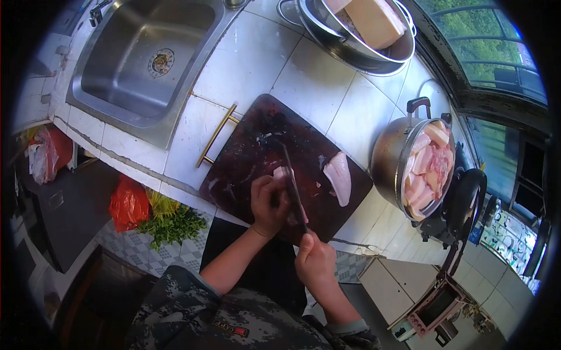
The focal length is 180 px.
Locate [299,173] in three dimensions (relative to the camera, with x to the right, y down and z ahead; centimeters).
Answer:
(3.3, -1.4, 38.2)

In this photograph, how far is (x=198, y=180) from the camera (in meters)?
0.37

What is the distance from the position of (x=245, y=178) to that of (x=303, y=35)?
0.34 meters

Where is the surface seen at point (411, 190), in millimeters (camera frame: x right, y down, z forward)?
(276, 23, 318)

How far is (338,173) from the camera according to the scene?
373mm

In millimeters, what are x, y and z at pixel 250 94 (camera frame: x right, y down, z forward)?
(-68, -175, 332)

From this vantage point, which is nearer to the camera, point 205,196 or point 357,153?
point 205,196

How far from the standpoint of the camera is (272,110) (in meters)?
0.33

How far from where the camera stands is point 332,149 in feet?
1.24

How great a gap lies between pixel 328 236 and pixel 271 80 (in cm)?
40.9

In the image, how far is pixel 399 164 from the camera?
0.30 metres

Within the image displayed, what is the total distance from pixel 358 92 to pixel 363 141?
0.12 meters

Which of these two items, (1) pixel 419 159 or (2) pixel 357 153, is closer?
(1) pixel 419 159

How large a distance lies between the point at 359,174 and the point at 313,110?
0.647 ft

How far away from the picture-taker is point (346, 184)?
37.6cm

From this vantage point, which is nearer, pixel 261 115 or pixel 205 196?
pixel 261 115

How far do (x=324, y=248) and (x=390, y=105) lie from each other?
400 millimetres

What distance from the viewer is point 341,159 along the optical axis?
37.4 cm

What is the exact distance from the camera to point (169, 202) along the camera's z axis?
957 millimetres

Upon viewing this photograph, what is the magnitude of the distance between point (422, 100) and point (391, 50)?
0.16m

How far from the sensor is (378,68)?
12.10 inches
